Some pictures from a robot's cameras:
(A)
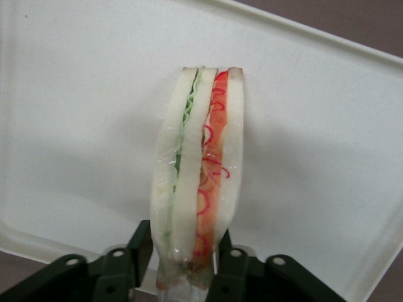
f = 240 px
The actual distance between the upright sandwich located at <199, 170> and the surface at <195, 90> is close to 64 mm.
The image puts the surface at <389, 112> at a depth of 195 mm.
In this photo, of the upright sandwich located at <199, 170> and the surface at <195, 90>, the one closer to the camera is the upright sandwich located at <199, 170>.
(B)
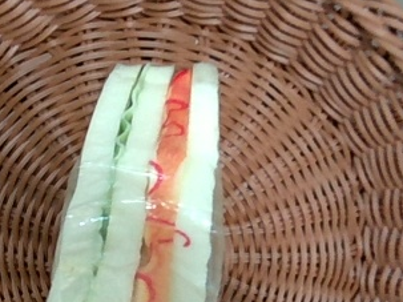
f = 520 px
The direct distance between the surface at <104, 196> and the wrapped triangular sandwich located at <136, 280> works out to 34 mm.
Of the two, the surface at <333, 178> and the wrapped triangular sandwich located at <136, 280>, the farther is the surface at <333, 178>.
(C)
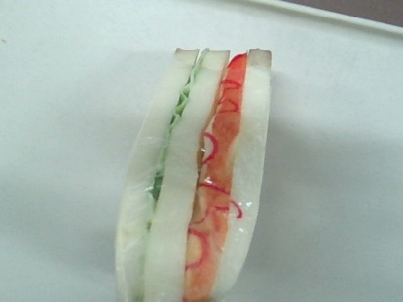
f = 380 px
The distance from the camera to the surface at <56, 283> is 270 mm.
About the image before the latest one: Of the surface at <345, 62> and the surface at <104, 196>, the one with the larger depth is the surface at <345, 62>.
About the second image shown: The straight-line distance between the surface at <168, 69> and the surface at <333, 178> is 96 mm.
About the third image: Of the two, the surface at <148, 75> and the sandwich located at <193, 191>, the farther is the surface at <148, 75>.
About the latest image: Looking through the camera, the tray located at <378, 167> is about 241 mm away.
